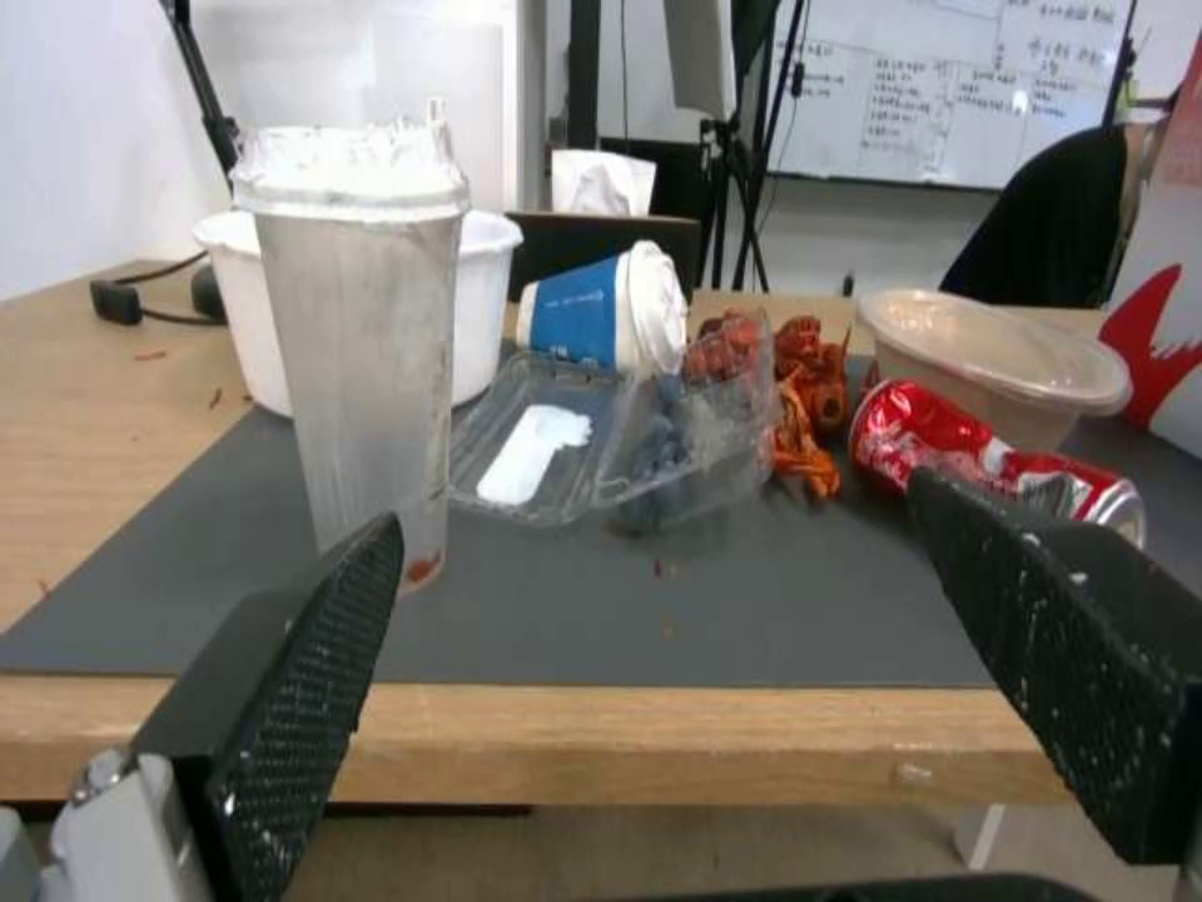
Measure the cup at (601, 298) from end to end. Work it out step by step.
True size ≈ 13.8 cm
Edges: (530, 284), (686, 316)
Size in pixels = √((686 - 530)² + (316 - 284)²) = 159 px
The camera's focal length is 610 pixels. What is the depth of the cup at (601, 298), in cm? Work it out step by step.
Depth = focal length × true size / size in pixels = 610 × 13.8 / 159 = 52.9 cm
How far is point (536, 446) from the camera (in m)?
0.41
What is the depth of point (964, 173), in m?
2.59
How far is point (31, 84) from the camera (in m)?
0.72
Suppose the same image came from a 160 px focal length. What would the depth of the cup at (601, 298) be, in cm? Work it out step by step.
Depth = focal length × true size / size in pixels = 160 × 13.8 / 159 = 13.9 cm
